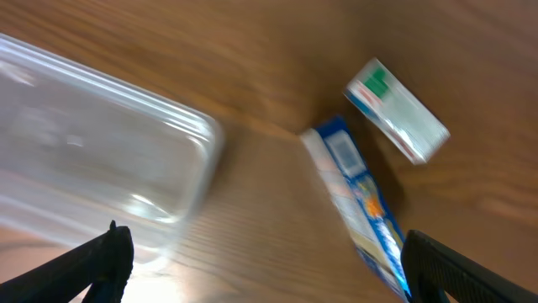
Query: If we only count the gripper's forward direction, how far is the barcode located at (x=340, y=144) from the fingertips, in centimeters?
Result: I'd say 13.7 cm.
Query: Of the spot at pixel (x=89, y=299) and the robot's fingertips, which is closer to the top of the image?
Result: The robot's fingertips are closer to the top edge than the spot at pixel (x=89, y=299).
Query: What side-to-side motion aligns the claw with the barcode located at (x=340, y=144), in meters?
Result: It's 0.061 m right.
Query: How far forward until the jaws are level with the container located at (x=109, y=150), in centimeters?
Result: Around 20.3 cm forward.
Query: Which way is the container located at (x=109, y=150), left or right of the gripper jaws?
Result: I'm going with left.
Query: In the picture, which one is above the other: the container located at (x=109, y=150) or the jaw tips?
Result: In the picture, the container located at (x=109, y=150) is above the jaw tips.
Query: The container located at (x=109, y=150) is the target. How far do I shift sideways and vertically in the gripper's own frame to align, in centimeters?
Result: The gripper should go 17.7 cm left and 5.5 cm down.
